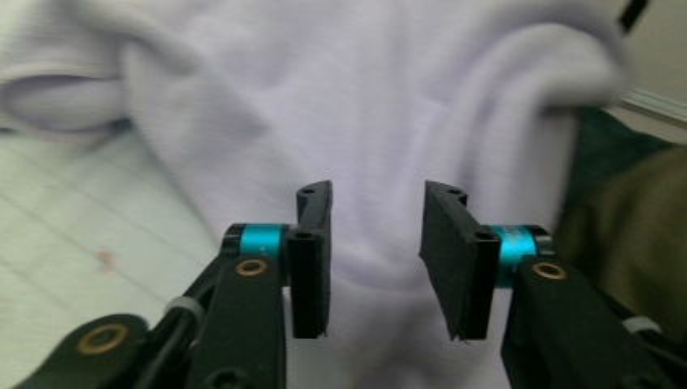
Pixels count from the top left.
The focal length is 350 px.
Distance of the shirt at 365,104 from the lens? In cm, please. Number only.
19.9

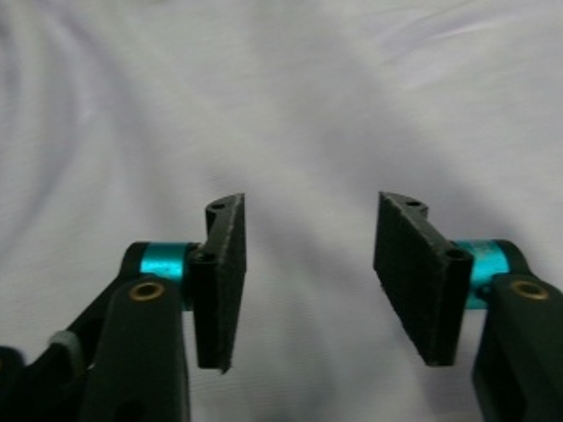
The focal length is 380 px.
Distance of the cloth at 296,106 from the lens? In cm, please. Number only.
21.3

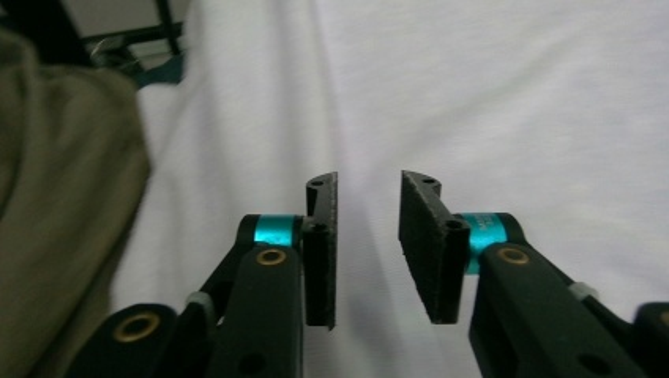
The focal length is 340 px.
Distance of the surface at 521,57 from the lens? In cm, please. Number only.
19.5

